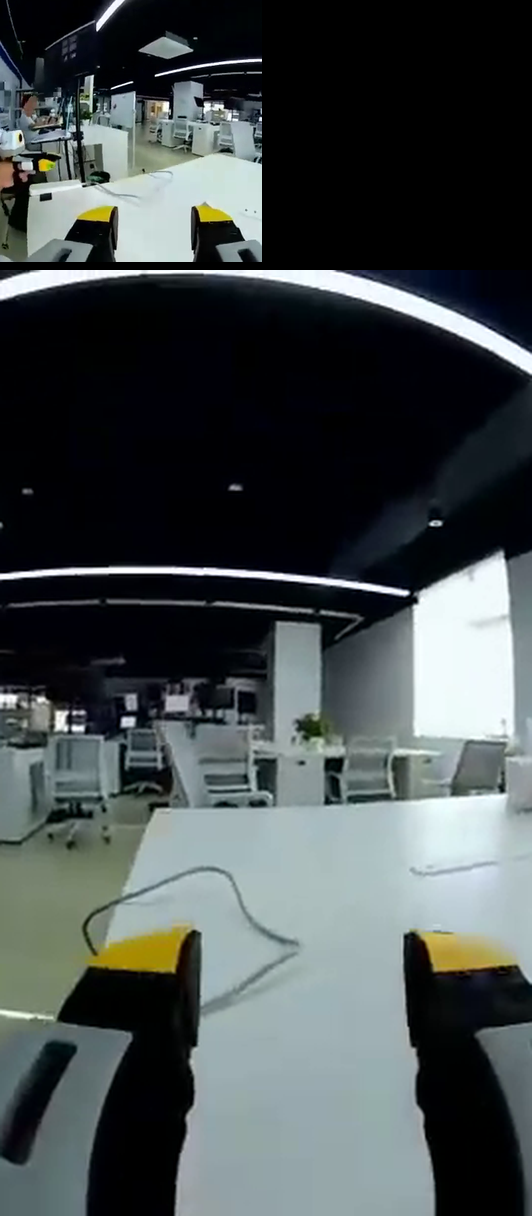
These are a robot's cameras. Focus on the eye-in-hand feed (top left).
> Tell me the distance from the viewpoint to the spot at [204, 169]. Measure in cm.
72.3 cm.
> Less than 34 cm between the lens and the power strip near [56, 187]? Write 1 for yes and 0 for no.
0
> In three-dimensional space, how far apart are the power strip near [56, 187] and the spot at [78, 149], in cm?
60.5 cm.
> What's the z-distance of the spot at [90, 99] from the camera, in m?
3.378 m.
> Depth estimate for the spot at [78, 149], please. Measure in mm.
1117 mm.
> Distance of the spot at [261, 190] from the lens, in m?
0.419 m.
